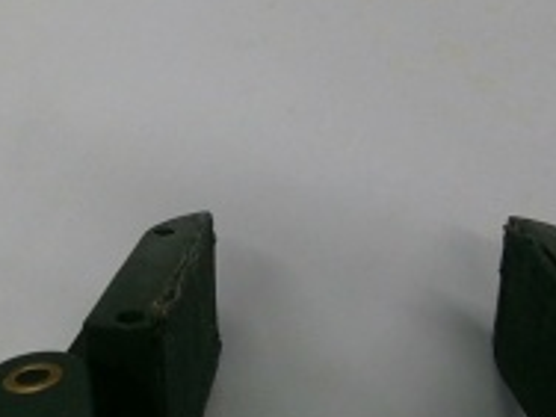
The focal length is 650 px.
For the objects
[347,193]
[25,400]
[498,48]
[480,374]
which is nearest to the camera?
[25,400]

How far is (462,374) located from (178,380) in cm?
5.3

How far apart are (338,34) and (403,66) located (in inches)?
0.68

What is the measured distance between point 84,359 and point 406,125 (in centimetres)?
8.8

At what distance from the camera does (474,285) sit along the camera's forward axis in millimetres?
114

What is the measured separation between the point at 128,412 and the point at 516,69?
0.116m

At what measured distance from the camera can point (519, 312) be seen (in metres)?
0.084

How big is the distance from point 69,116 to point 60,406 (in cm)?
8.7

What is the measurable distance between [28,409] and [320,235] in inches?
2.67

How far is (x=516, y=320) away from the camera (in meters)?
0.085

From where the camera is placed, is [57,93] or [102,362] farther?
[57,93]

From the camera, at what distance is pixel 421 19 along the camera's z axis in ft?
0.503

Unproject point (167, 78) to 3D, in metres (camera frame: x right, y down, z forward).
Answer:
(-0.024, -0.028, 0.143)

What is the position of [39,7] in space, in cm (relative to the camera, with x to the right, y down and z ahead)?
(-5.6, -4.7, 15.6)

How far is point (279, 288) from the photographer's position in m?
0.115

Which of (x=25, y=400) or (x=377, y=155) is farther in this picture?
(x=377, y=155)

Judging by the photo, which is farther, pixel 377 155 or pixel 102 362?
pixel 377 155

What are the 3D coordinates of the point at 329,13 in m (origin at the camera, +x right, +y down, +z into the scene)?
(0.013, -0.046, 0.155)

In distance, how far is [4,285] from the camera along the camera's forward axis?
116 mm

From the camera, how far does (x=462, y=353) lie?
10.7 centimetres

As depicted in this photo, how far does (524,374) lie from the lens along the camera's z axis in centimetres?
8.2

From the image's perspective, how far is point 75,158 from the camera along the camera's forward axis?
13.1 cm

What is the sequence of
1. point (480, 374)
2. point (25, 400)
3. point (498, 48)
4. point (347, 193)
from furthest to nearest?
point (498, 48), point (347, 193), point (480, 374), point (25, 400)
